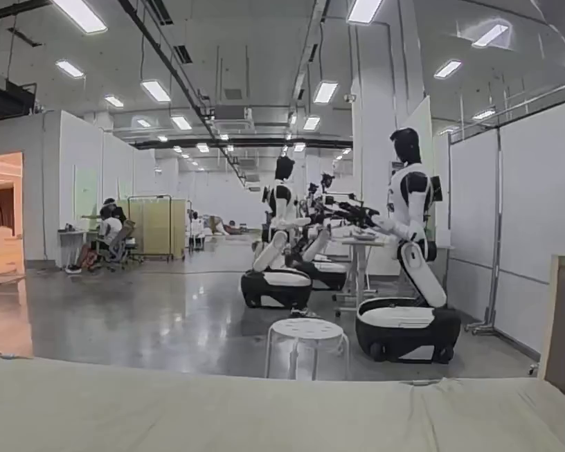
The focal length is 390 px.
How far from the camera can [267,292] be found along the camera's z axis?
154.86 inches

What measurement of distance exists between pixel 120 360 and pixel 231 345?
859mm

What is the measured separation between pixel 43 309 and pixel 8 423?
12.174ft

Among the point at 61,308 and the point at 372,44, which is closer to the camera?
the point at 61,308

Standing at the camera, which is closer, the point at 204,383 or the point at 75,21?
the point at 204,383

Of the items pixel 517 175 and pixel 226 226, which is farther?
pixel 226 226

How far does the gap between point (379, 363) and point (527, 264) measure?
145.7cm

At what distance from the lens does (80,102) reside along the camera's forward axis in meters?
7.930

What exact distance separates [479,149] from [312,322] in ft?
9.257

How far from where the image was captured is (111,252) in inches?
262.68

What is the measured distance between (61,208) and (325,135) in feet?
18.123

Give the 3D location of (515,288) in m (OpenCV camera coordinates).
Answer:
(1.936, 0.432, 2.902)

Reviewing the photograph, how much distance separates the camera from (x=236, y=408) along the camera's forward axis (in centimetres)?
83.9

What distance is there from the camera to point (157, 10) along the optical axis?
22.304 feet

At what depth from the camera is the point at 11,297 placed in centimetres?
413.7

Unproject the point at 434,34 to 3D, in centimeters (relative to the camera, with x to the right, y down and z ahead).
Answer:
(298.2, -375.1, 686.2)

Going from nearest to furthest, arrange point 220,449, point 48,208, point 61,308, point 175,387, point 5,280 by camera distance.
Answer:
point 220,449
point 175,387
point 61,308
point 5,280
point 48,208

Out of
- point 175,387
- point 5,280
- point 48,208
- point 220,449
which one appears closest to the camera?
point 220,449

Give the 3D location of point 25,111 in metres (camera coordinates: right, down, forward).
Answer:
(-4.934, -2.485, 6.566)

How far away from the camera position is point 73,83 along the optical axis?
782.3 cm

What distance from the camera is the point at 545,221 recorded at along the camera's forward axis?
8.272 feet

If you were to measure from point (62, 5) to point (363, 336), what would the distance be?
4537 mm

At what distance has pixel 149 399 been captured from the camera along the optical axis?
0.845 metres
